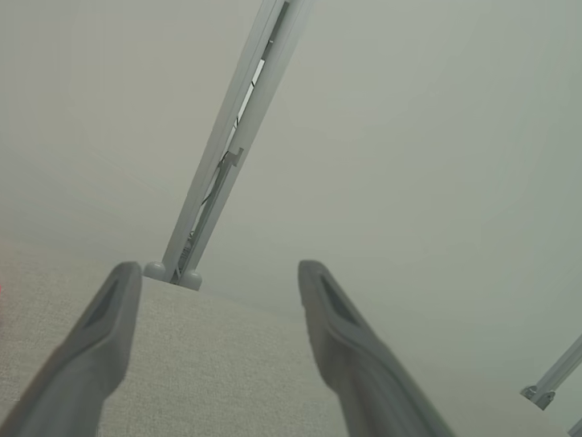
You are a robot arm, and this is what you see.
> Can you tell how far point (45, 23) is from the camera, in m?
Approximately 0.540 metres.
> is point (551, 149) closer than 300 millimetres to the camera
No
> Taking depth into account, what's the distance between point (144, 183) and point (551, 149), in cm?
I'd say 77.3 centimetres.
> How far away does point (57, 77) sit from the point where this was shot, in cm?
Close to 56.9 centimetres.
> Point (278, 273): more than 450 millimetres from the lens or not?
Yes
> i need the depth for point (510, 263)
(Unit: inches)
Around 36.2 inches.
